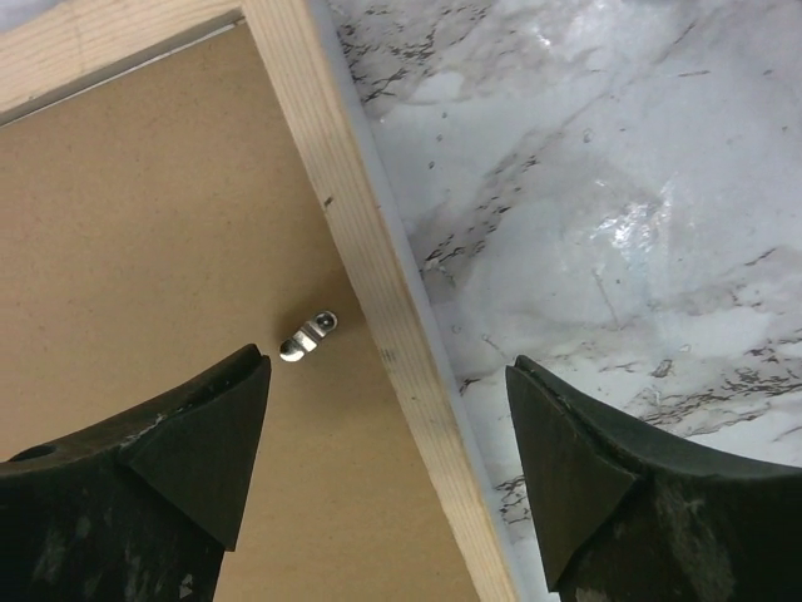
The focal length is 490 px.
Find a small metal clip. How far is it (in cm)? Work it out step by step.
Position in the image: (305, 341)
Edge pixels: (284, 359), (334, 313)
Size in pixels = sqrt((334 - 284)**2 + (359 - 313)**2) = 68 px
True size ~ 2.2 cm
Distance from the camera = focal length * true size / size in pixels = 490 * 2.2 / 68 = 15.9 cm
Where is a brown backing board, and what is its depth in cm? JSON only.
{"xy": [166, 243], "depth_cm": 15.0}
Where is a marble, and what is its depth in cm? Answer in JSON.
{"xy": [592, 157], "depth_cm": 13.6}
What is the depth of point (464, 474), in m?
0.165
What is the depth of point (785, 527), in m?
0.045
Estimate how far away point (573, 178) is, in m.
0.139
